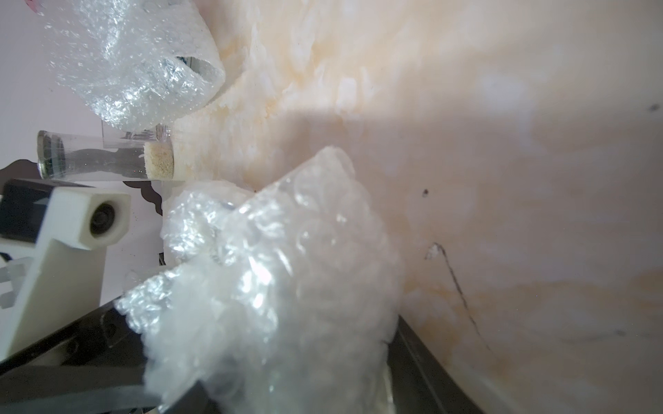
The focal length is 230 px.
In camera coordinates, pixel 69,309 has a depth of 13.1 centimeters.
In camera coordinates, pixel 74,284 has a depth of 13.1 centimeters.
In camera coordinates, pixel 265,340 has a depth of 6.9 centimeters.
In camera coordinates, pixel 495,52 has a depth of 7.3 centimeters.
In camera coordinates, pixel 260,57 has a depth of 17.8 centimeters.
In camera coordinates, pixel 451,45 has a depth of 8.2 centimeters.
